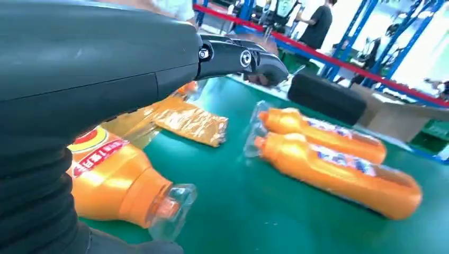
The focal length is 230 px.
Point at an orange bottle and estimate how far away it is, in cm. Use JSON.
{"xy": [367, 182], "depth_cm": 33.0}
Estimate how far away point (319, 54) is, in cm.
181.9
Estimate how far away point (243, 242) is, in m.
0.255
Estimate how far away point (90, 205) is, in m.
0.202
